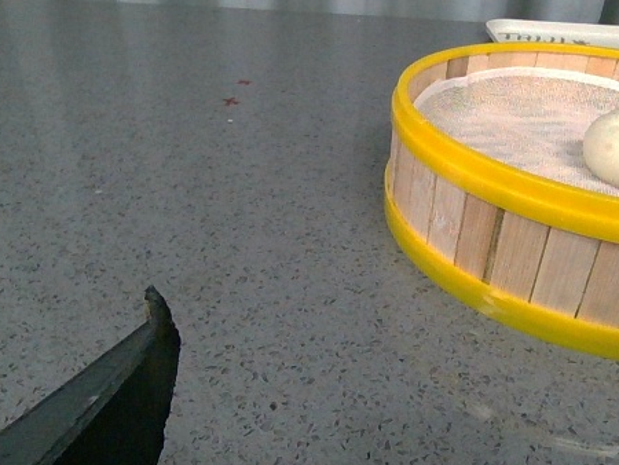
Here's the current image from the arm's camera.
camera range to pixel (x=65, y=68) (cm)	49.9
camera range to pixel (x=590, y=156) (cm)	27.3
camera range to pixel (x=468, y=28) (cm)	67.7
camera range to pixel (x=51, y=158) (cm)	35.0
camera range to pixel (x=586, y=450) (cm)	17.4
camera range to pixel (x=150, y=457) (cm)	9.2
